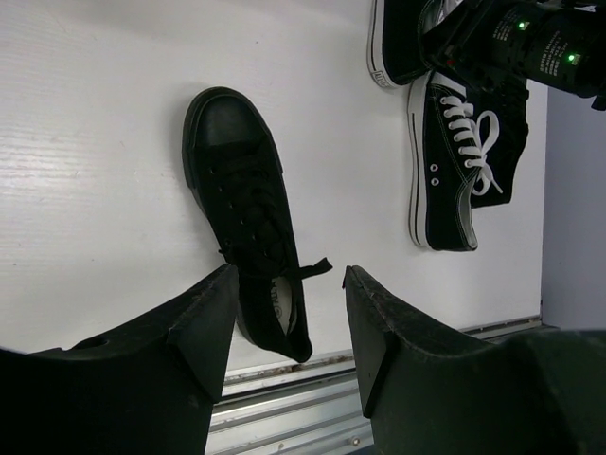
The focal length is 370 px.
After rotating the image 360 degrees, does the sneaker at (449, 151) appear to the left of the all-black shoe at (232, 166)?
no

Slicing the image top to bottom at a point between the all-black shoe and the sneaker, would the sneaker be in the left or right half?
right

